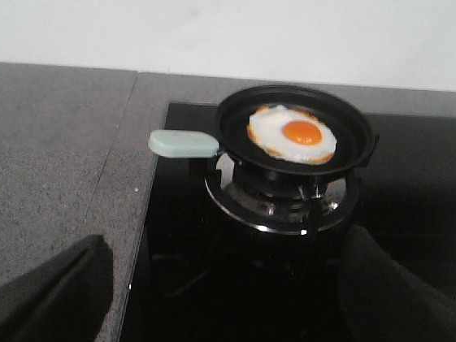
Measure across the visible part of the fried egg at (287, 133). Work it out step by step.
Actual size ≈ 9.3 cm
Edges: (249, 123), (335, 146)
Size in pixels = √((335 - 249)² + (146 - 123)²) = 89 px
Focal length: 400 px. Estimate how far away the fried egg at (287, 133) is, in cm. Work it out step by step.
Depth = focal length · actual size / size in pixels = 400 · 9.3 / 89 = 41.8 cm
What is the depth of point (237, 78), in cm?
66.6
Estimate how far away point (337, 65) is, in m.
0.659
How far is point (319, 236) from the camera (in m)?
0.405
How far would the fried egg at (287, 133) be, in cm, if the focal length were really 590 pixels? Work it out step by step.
Depth = focal length · actual size / size in pixels = 590 · 9.3 / 89 = 61.7 cm
